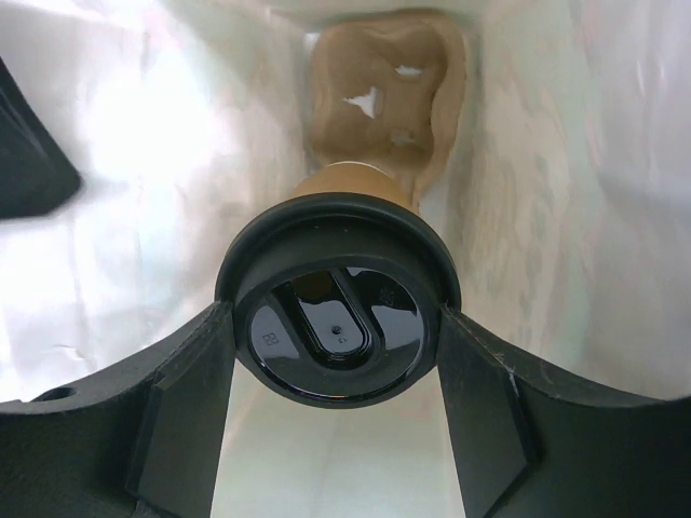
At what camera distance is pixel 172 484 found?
8.8 cm

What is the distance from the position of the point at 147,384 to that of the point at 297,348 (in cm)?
6.9

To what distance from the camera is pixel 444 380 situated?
13.3 cm

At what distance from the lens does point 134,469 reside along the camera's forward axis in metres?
0.072

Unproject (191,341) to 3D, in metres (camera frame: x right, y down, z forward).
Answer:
(-0.038, 0.020, 0.104)

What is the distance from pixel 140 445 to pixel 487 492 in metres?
0.074

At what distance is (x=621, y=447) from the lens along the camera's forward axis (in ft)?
0.170

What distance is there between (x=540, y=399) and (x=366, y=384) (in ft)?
0.289

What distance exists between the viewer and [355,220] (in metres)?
0.135

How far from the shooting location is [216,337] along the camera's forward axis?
0.385 feet

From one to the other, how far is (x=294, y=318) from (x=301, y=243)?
0.027 metres

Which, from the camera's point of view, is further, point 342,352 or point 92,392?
point 342,352

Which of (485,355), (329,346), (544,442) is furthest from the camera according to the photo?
(329,346)

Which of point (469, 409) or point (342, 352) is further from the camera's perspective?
point (342, 352)

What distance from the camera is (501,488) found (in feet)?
0.284

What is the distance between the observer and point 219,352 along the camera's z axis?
0.121m

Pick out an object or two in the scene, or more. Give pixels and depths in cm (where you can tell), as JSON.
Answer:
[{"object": "takeout coffee", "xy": [325, 232], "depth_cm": 13.1}, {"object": "beige pulp tray", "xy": [384, 86]}]

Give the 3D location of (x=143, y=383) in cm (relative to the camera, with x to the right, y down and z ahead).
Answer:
(-3.8, 2.3, 7.8)
